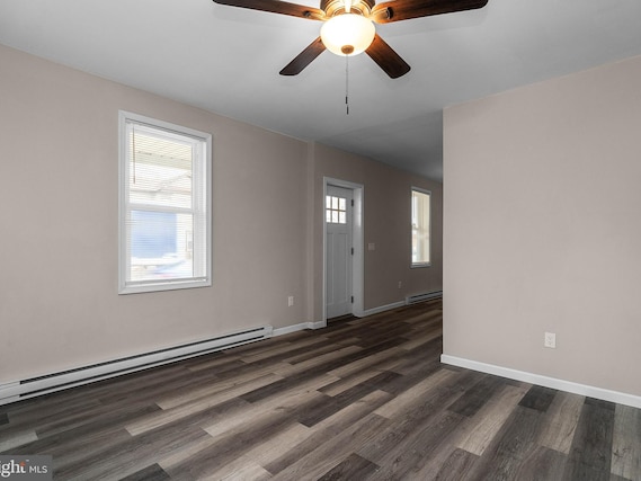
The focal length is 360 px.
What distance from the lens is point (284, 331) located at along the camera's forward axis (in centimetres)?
460

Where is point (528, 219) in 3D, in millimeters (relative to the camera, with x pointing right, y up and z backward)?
(1803, 185, -3009)

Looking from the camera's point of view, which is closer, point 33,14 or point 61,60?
point 33,14

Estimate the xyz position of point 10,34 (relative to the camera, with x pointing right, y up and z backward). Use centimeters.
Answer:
(-210, 140, -251)

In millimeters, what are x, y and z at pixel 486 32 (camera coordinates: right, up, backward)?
(1090, 1369, -2299)

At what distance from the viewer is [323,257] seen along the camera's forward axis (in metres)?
5.01

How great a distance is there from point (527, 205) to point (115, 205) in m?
3.58

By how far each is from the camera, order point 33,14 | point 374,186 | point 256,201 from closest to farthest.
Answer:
1. point 33,14
2. point 256,201
3. point 374,186

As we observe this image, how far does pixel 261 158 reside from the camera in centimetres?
435

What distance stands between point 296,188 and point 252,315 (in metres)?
1.74

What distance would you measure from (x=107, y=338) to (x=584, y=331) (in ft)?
12.9

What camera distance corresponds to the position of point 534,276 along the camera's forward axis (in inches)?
117

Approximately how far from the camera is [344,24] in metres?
1.59

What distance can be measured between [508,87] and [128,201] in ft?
11.6

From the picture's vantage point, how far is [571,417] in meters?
2.35

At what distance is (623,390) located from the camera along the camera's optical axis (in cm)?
255

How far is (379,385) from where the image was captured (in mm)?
2911

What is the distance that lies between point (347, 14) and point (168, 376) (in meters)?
3.07

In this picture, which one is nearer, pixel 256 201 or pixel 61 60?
pixel 61 60

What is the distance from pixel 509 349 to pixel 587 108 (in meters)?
2.09

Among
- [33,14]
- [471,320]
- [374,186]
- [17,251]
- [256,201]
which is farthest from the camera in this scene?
[374,186]

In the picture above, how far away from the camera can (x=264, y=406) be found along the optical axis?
2575mm

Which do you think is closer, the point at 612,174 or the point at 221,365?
the point at 612,174
